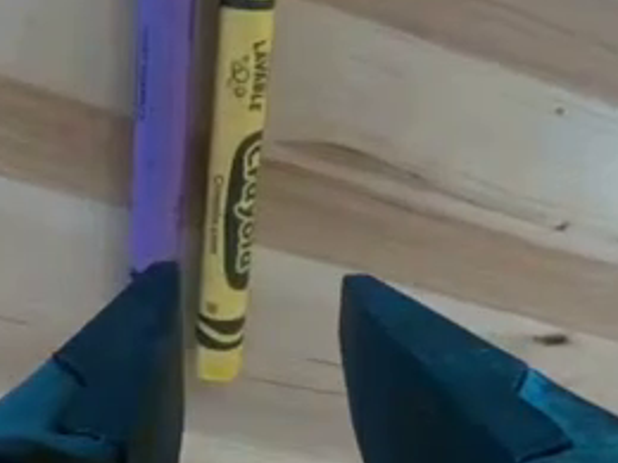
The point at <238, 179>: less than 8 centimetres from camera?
No.
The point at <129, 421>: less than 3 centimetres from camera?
No.
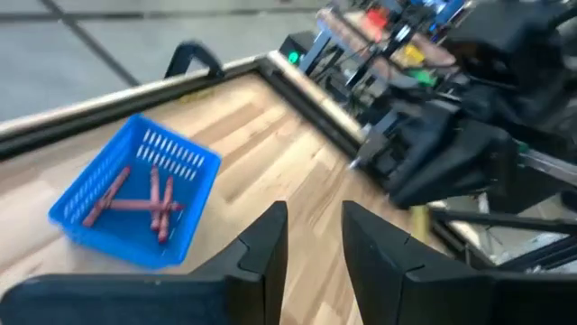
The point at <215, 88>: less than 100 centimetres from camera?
Yes.
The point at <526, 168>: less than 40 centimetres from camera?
Yes.
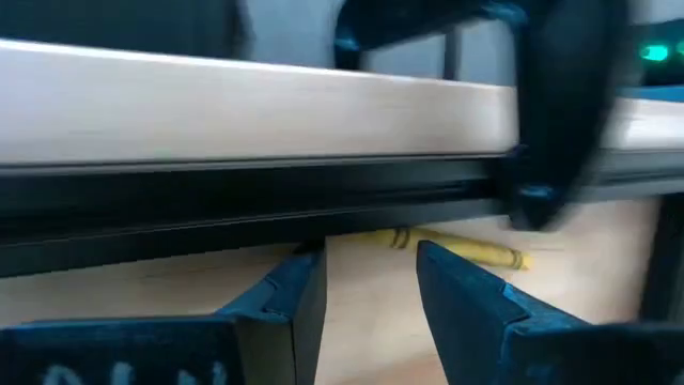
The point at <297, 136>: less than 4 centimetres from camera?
No.
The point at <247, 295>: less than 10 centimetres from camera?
Yes.
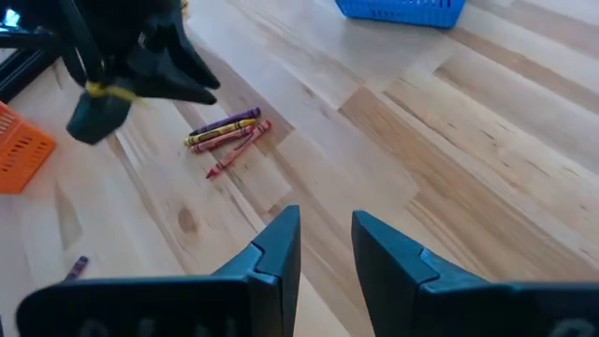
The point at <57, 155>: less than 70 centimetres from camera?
Yes.
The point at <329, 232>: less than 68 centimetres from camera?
Yes.
